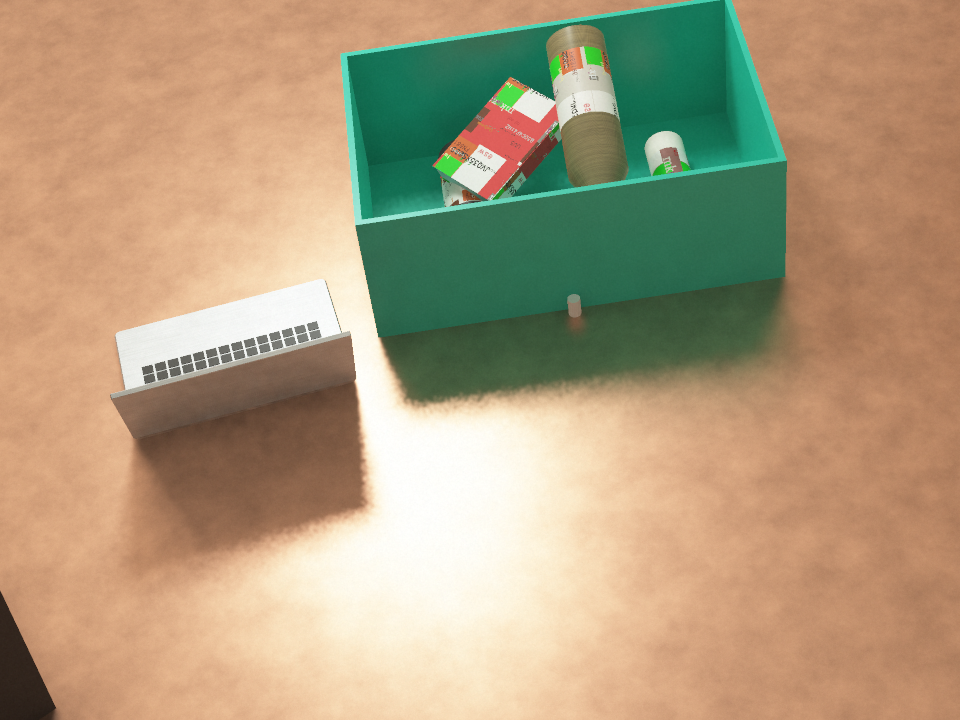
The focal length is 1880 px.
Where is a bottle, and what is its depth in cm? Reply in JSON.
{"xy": [586, 106], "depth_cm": 271.1}
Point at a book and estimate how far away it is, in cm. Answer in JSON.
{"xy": [502, 143], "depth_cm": 282.2}
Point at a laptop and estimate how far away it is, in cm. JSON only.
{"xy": [229, 343], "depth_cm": 275.3}
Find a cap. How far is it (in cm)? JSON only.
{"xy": [574, 305], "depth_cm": 271.3}
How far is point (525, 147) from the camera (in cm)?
280.3
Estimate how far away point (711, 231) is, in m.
2.67
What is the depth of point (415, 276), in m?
2.67
